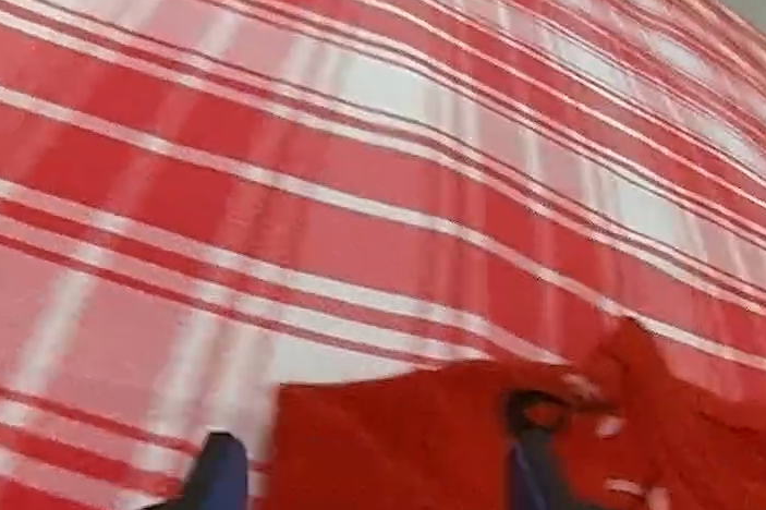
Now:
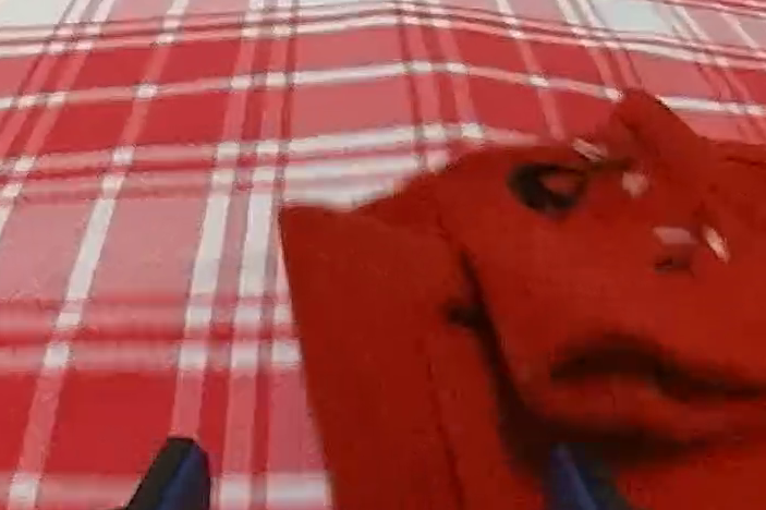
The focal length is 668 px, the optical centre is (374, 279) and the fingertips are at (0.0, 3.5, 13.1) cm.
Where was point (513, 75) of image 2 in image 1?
[526, 261]
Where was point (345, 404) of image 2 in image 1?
out of view
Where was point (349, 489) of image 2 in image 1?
out of view
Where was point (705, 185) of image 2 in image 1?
[667, 441]
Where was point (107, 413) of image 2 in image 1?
out of view
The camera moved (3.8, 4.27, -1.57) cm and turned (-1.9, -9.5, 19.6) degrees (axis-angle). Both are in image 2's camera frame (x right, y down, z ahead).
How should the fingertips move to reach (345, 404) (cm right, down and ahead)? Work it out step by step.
Same point in image 1: out of view, so can't triangulate
Estimated depth ≈ 15.6 cm
Right of the camera = (x - centre x) * depth / focal length = (345 - 374) * 15.6 / 668 = -0.7 cm
Down from the camera = (y - centre y) * depth / focal length = (404 - 279) * 15.6 / 668 = 2.9 cm
From the fingertips = (right, down, depth) - fingertips = (-0.7, 2.9, 15.6) - (0.0, 3.5, 13.1) = (-0.7, -0.6, 2.5) cm
If I closed now, would that point be between the fingertips? no
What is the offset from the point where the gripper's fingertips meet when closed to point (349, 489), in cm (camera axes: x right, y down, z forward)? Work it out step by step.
Same point in image 1: out of view, so can't triangulate
Estimated depth ≈ 14.7 cm
Right of the camera ≈ -0.6 cm
Down from the camera ≈ 4.8 cm
From the fingertips = (right, down, depth) - fingertips = (-0.6, 4.8, 14.7) - (0.0, 3.5, 13.1) = (-0.6, 1.3, 1.6) cm
If I closed now, would that point be between the fingertips? maybe
